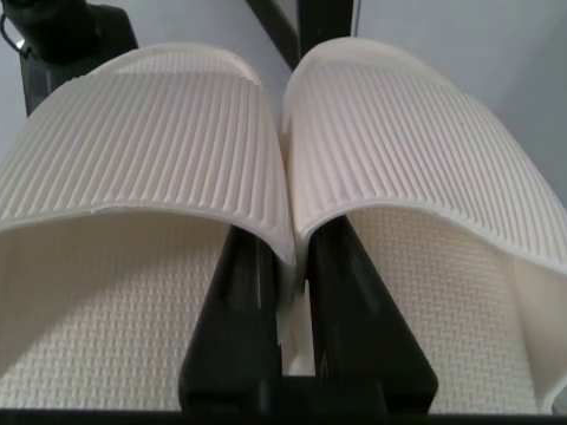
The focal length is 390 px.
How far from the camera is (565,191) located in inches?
15.45

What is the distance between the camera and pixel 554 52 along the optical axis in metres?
0.381

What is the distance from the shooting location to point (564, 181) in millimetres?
394

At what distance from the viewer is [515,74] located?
405 mm

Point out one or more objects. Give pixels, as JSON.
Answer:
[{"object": "white slippers", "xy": [403, 154]}]

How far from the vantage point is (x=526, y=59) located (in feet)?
1.302
